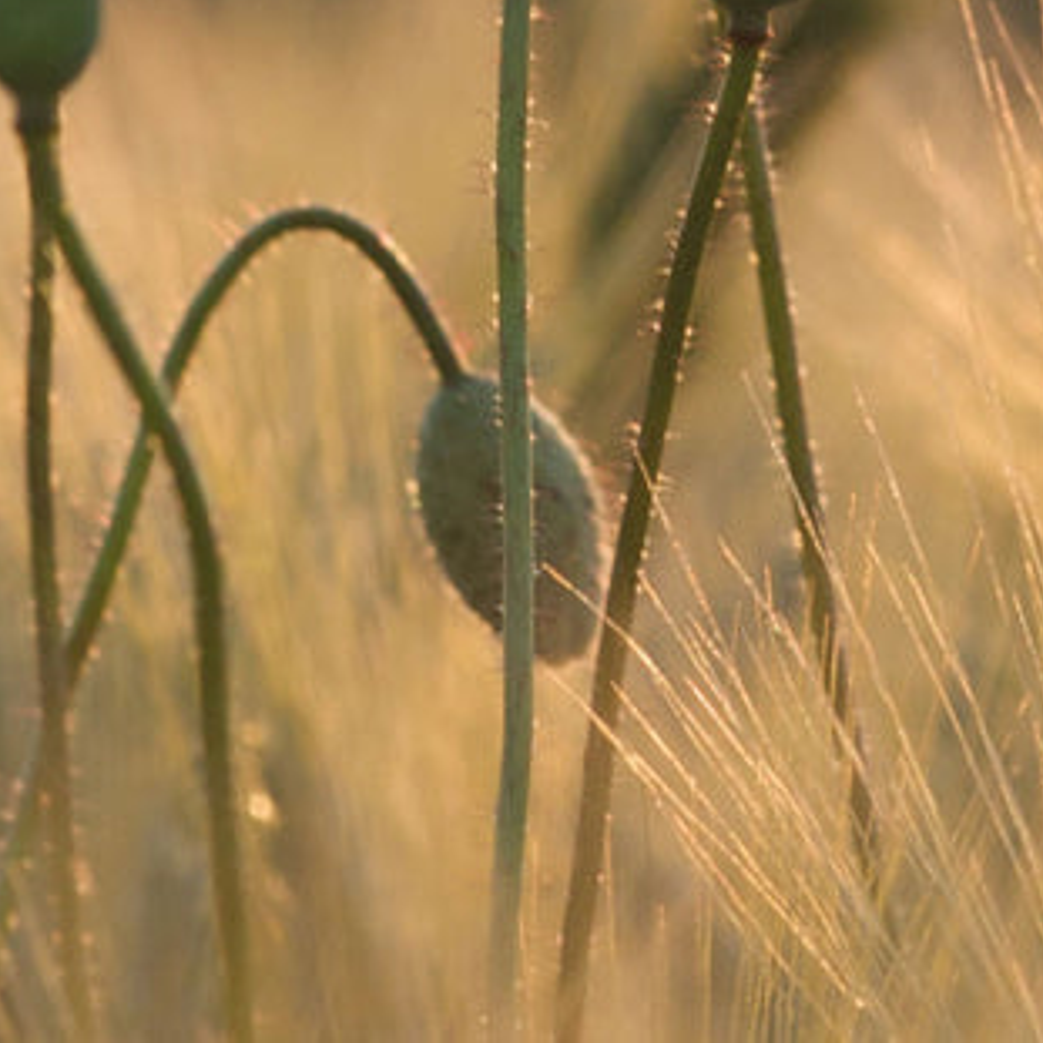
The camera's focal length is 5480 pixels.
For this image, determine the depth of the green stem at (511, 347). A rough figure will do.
About 0.34 meters.
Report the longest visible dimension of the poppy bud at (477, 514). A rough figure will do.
About 0.02 meters.
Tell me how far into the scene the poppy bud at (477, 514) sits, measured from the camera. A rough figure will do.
About 0.39 meters.
